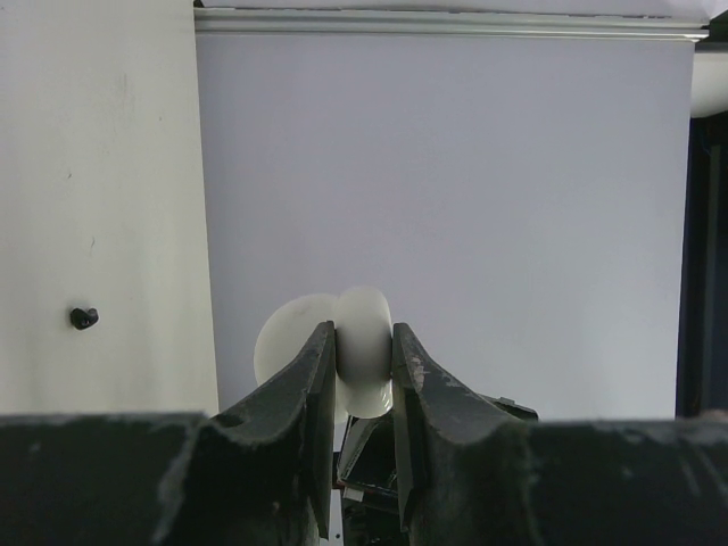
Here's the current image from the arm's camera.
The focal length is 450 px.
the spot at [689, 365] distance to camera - 206.4 cm
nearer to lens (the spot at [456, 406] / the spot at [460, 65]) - The spot at [456, 406]
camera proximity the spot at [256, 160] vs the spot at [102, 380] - The spot at [102, 380]
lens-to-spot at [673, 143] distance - 86.3 cm
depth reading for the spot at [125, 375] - 40.7 cm
